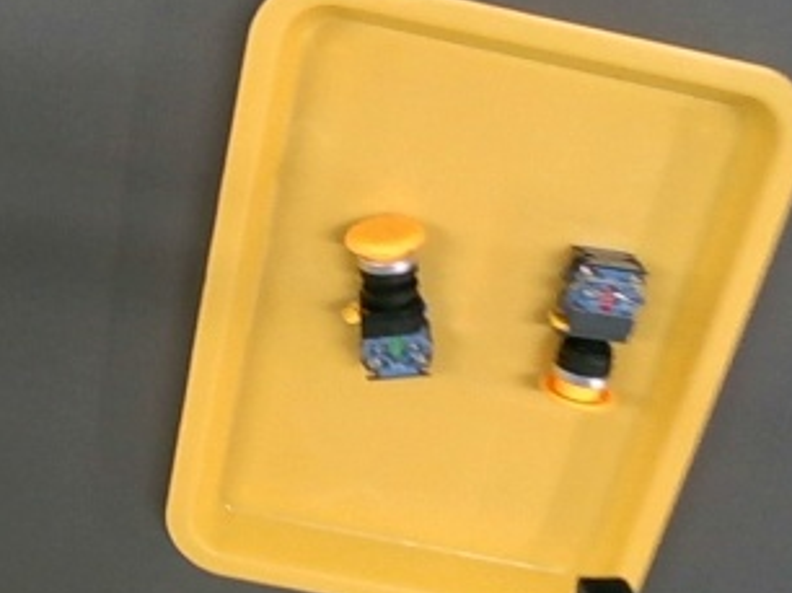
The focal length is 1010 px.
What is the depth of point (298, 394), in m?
0.55
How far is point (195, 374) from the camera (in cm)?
52.0
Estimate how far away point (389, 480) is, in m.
0.57
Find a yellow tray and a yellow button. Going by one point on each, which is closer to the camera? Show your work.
Yellow tray: pixel (456, 490), depth ≈ 56.8 cm
Yellow button: pixel (386, 236), depth ≈ 48.7 cm
Comparison: 48.7 < 56.8
Closer: yellow button
